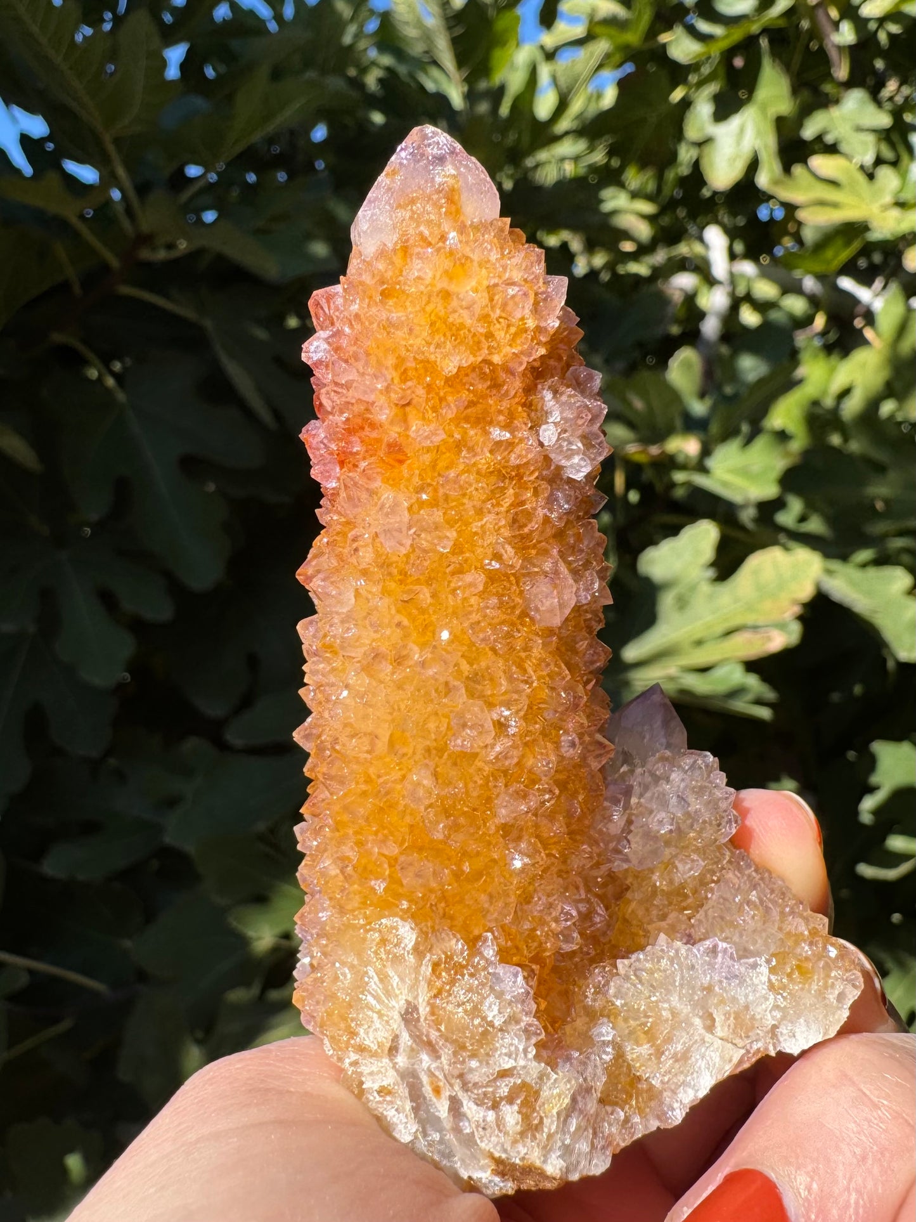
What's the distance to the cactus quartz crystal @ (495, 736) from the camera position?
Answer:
The camera is 14.9 centimetres from the cactus quartz crystal @ (495, 736).
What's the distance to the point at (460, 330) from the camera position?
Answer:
The camera is 14.7 centimetres from the point at (460, 330).
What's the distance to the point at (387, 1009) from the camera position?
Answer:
The camera is 14.9 centimetres from the point at (387, 1009).
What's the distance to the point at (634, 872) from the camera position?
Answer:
The camera is 16.3 centimetres from the point at (634, 872).
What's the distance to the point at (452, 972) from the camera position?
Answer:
The camera is 14.7 centimetres from the point at (452, 972).
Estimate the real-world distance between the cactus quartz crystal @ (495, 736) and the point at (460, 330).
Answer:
Estimated: 3.8 centimetres.
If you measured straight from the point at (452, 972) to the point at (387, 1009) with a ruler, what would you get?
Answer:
Roughly 0.8 centimetres.
